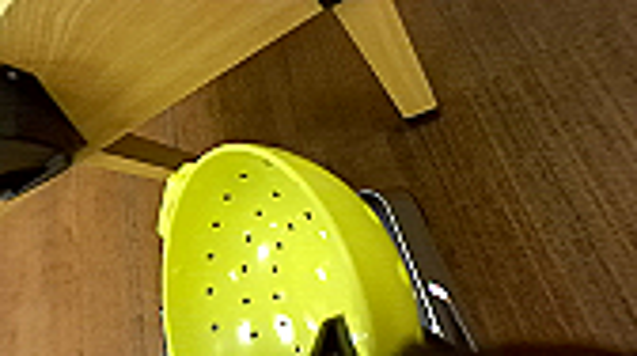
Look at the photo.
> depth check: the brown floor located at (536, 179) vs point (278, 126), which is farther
Point (278, 126) is further away.
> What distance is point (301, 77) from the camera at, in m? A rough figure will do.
Point (301, 77) sits about 1.09m away.
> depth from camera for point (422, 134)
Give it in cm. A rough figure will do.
The camera is 85cm from point (422, 134).
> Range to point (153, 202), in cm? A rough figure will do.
Approximately 143cm.
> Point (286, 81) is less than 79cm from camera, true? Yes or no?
no
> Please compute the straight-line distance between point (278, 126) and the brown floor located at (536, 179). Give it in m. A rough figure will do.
Roughly 0.73m in a straight line.
